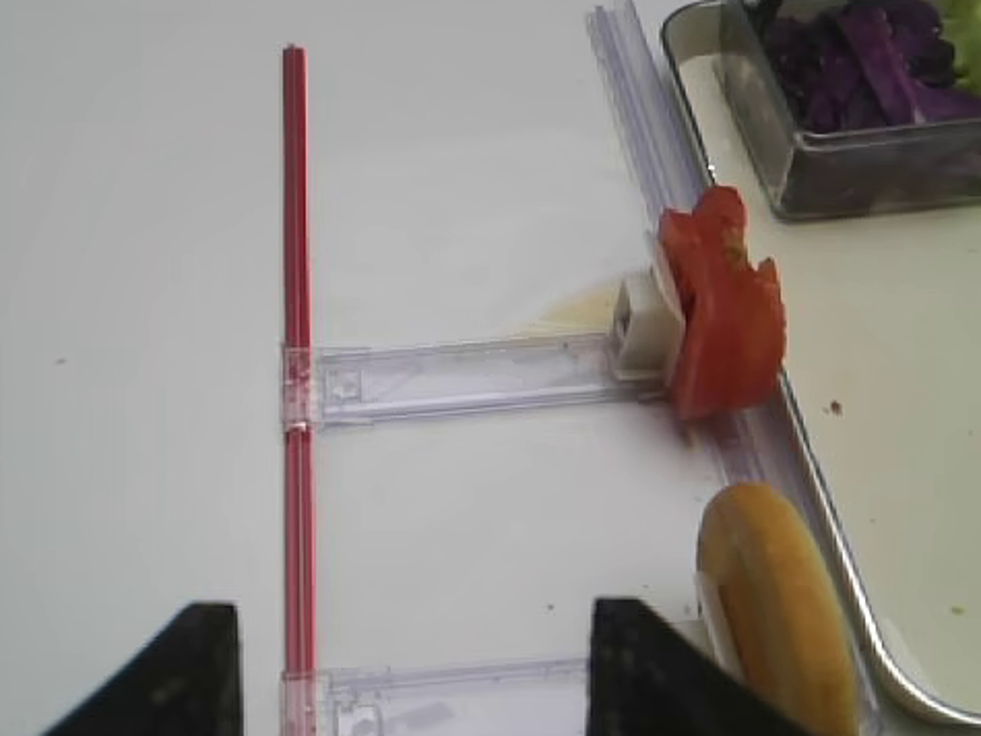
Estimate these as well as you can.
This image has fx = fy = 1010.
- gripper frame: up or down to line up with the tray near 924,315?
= down
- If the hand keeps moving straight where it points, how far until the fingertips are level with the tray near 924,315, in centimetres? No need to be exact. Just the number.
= 30
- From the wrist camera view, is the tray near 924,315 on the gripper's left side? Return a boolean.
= false
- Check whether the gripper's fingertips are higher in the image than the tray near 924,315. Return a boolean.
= false
